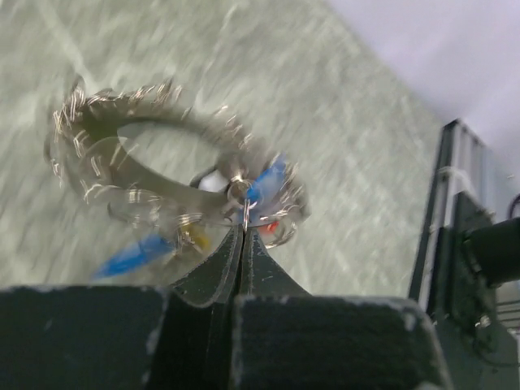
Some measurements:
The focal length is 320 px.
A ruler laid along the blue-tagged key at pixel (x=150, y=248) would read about 1.8 inches.
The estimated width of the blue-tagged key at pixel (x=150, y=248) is 0.5 inches.
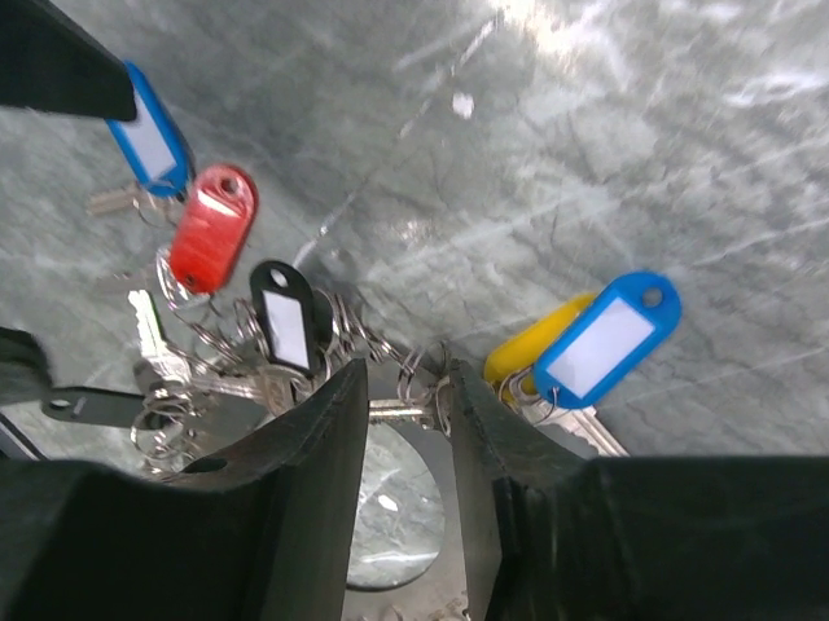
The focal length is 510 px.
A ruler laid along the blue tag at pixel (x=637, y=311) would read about 1.9 inches.
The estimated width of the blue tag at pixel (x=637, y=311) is 0.8 inches.
